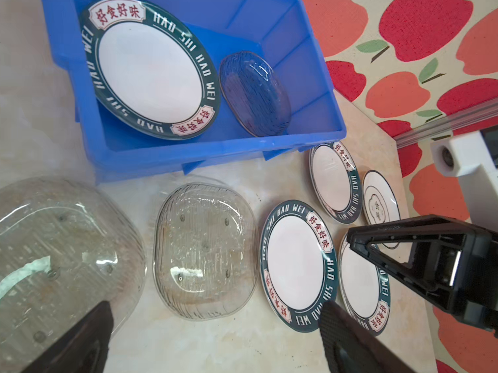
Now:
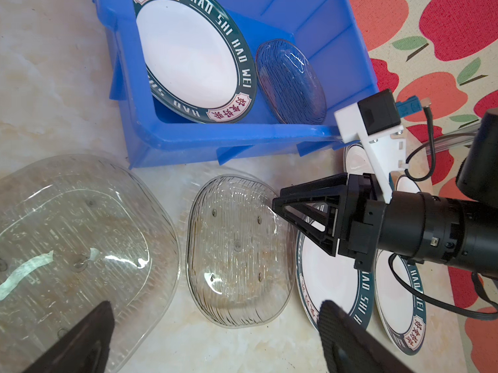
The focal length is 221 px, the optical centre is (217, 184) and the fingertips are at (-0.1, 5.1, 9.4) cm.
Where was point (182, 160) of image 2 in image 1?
[147, 174]
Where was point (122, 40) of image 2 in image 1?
[74, 80]
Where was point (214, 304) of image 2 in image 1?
[182, 301]
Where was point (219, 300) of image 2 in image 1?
[188, 297]
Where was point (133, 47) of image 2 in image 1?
[84, 86]
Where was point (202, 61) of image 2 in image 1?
[166, 78]
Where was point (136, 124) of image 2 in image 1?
[89, 154]
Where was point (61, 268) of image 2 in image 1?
[35, 278]
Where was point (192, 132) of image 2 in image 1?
[148, 154]
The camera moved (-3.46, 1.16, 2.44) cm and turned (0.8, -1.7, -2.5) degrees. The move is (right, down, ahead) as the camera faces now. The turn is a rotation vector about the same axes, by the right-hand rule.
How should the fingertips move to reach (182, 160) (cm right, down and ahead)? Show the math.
Match in image 1: (147, 174)
Lens distortion: small
Corrected for the turn = (147, 174) rotated by (-0.8, 1.7, 2.5) degrees = (155, 174)
Disparity in x = 155 − 182 = -27 px
Pixels from centre = 155 − 217 = -62 px
Depth = (focal length × move right − pixels from centre × move ahead) ÷ disparity = (221 × (-3.46) − (-62) × 2.44) ÷ (-27) = (-764.66 − (-151.28)) ÷ (-27) = -613.38 ÷ (-27) = 22.7 cm
Right of the camera ≈ -3.6 cm
Down from the camera ≈ -2.3 cm
From the fingertips = (right, down, depth) − fingertips = (-3.6, -2.3, 22.7) − (-0.1, 5.1, 9.4) = (-3.5, -7.4, 13.3) cm
Between the fingers? no
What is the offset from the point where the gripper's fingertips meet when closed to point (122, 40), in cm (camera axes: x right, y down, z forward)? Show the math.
Match in image 1: (74, 80)
Lens distortion: small
Corrected for the turn = (74, 80) rotated by (-0.8, 1.7, 2.5) degrees = (88, 80)
Disparity in y = 80 − 40 = 40 px
Pixels from centre = 80 − 184 = -104 px
Depth = (focal length × move down − pixels from centre × move ahead) ÷ disparity = (221 × 1.16 − (-104) × 2.44) ÷ 40 = (256.36 − (-253.76)) ÷ 40 = 510.12 ÷ 40 = 12.8 cm
Right of the camera ≈ -5.5 cm
Down from the camera ≈ -7.8 cm
From the fingertips = (right, down, depth) − fingertips = (-5.5, -7.8, 12.8) − (-0.1, 5.1, 9.4) = (-5.4, -12.9, 3.4) cm
Between the fingers? no
